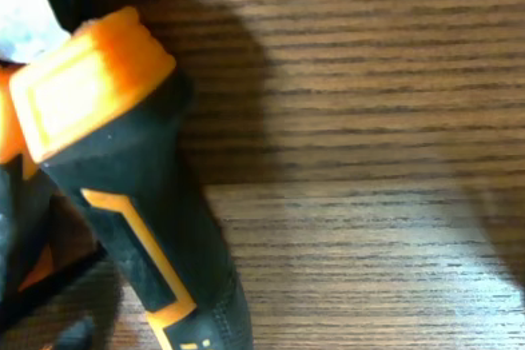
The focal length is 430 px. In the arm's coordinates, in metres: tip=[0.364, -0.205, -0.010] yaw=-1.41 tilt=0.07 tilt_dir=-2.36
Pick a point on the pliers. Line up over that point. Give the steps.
Pliers: pixel (20, 131)
Where the gripper would land: (322, 268)
Gap right in the image ≈ -0.042 m
Gap up in the image ≈ 0.044 m
Image right, in the arm's axes = (cos(yaw), sin(yaw)) = (cos(-1.41), sin(-1.41)) = (0.160, -0.987)
Image up, in the arm's axes = (-sin(yaw), cos(yaw)) = (0.987, 0.160)
Move = gap right × image right + gap up × image up = -0.042 × (0.160, -0.987) + 0.044 × (0.987, 0.160) = (0.037, 0.048) m
Goal = tip + move = (0.364, -0.205) + (0.037, 0.048) = (0.401, -0.157) m
Length of the move = √(0.037² + 0.048²) = 0.061 m
Lined up before the move (within 0.02 m)? 0.061 ≥ 0.02, so no
